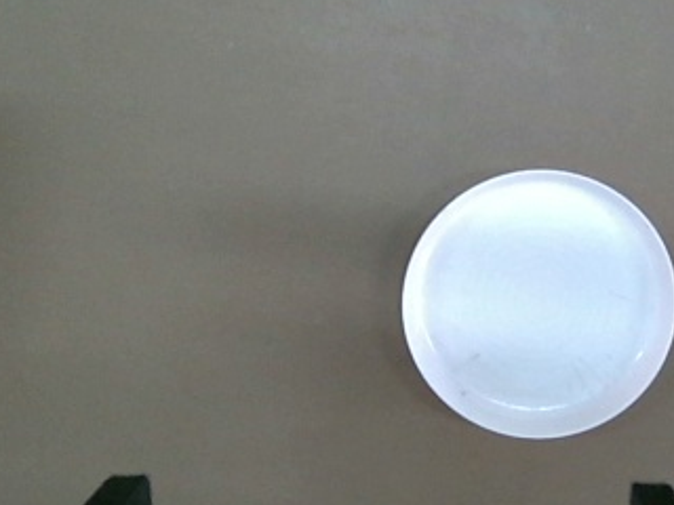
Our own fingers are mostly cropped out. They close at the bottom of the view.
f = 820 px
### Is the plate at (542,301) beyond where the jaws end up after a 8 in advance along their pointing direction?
yes

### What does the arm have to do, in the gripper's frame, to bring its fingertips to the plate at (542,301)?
right: 3.0 in, then down: 2.1 in, then forward: 15.6 in

